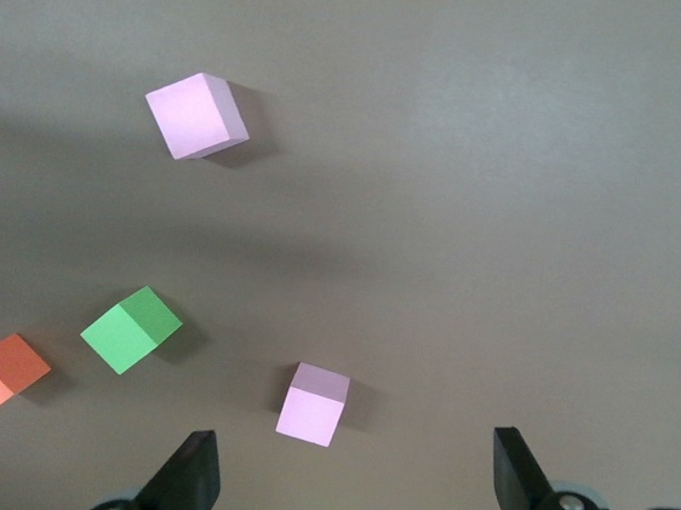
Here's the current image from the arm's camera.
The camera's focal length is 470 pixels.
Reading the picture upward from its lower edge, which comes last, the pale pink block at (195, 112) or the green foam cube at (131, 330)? The pale pink block
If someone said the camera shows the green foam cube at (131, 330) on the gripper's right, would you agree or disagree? Disagree
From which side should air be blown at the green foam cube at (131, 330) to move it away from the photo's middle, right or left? Right
